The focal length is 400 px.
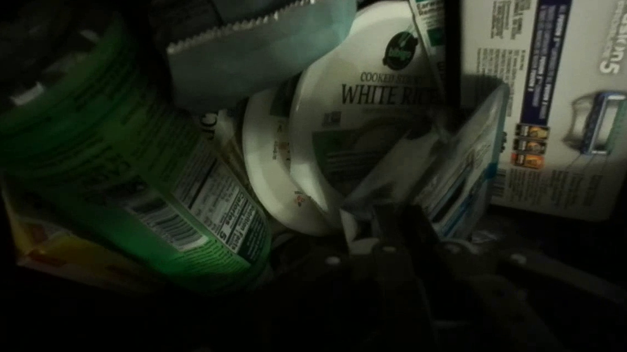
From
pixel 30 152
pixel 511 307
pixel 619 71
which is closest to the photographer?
pixel 511 307

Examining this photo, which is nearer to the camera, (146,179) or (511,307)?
(511,307)

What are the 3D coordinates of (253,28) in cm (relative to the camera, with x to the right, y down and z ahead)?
(-2.3, -5.7, 16.0)

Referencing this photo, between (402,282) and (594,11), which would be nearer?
(402,282)

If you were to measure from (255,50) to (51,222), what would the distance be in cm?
11.6

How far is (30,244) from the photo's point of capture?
17.5cm

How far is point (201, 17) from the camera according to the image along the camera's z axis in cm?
15.9

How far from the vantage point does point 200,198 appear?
0.633 ft

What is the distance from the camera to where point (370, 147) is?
250 millimetres

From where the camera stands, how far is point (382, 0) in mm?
222

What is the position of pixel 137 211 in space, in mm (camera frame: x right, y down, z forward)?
(-75, 15, 175)

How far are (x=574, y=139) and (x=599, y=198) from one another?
0.134ft

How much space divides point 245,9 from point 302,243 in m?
0.158

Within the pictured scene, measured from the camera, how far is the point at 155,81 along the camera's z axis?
16.3 centimetres

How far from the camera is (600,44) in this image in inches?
6.84

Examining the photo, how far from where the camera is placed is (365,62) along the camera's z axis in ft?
0.744
